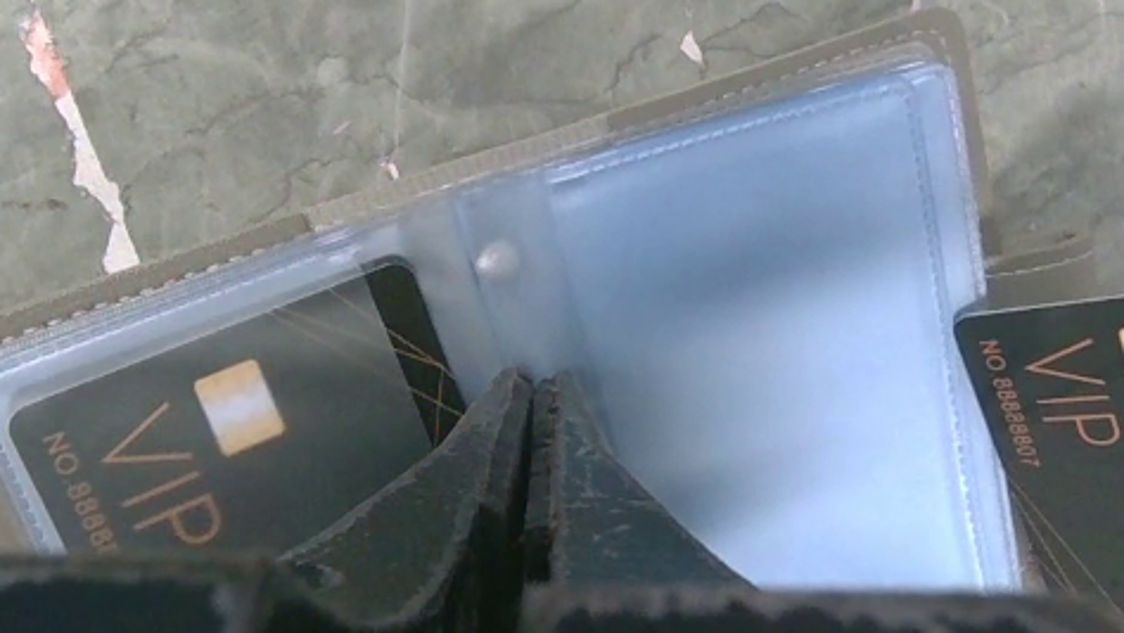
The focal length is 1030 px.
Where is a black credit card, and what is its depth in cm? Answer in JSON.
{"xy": [221, 444], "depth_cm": 13.5}
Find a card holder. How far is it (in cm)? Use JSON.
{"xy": [710, 252], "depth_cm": 15.0}
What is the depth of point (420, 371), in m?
0.14
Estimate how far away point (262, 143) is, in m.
0.14
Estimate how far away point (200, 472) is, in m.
0.13
